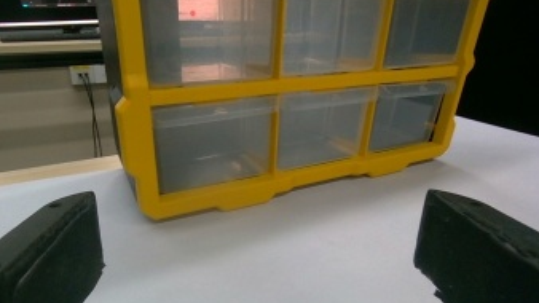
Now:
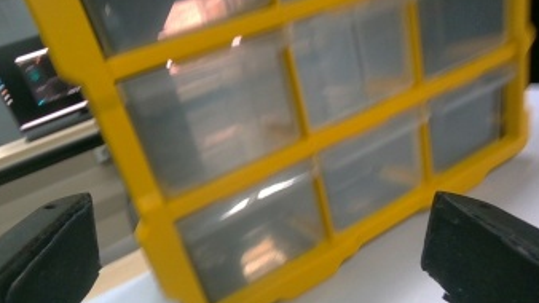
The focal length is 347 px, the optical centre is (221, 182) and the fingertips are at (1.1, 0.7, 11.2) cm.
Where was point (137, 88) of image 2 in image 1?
out of view
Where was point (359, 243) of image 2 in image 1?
[293, 185]
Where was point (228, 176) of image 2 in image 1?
[205, 86]
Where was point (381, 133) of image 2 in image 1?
[336, 98]
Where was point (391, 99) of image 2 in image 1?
[352, 72]
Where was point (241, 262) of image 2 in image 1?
[193, 173]
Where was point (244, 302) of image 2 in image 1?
[189, 197]
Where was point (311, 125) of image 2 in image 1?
[283, 71]
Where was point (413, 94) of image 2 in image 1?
[370, 74]
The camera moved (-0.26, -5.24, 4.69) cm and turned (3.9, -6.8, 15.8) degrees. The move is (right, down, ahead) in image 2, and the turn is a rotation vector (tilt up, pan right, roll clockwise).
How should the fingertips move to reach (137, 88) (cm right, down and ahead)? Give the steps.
Same point in image 1: out of view, so can't triangulate
Depth by eye ≈ 20.0 cm
Right of the camera = (x - centre x) × depth / focal length = (137 - 221) × 20.0 / 347 = -4.8 cm
Down from the camera = (y - centre y) × depth / focal length = (88 - 182) × 20.0 / 347 = -5.4 cm
From the fingertips = (right, down, depth) - fingertips = (-4.8, -5.4, 20.0) - (1.1, 0.7, 11.2) = (-5.9, -6.1, 8.8) cm
Between the fingers? no
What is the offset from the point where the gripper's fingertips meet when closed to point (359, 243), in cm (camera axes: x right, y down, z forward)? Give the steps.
Same point in image 1: (293, 185)
Lens distortion: small
With the camera's turn undone = (293, 185) rotated by (-3.9, 6.8, -15.8) degrees = (338, 183)
Shift in y = 183 - 243 = -60 px
Pixels from centre = 183 - 182 = 1 px
Depth = (focal length × move down - pixels from centre × move ahead) / shift = (347 × (-5.24) - 1 × 4.69) / (-60) = (-1818.28 - 4.69) / (-60) = -1822.97 / (-60) = 30.4 cm
Right of the camera = (x - centre x) × depth / focal length = (359 - 221) × 30.4 / 347 = 12.1 cm
Down from the camera = (y - centre y) × depth / focal length = (243 - 182) × 30.4 / 347 = 5.3 cm
From the fingertips = (right, down, depth) - fingertips = (12.1, 5.3, 30.4) - (1.1, 0.7, 11.2) = (11.0, 4.6, 19.2) cm
Between the fingers? no
